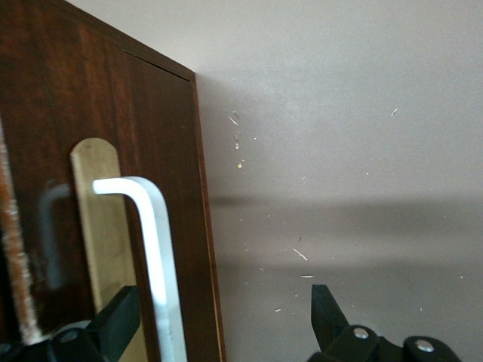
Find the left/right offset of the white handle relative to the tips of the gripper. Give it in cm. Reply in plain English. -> 3.4 cm to the left to line up with the white handle.
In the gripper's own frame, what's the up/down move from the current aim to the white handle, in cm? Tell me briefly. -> Target offset 5.7 cm up.
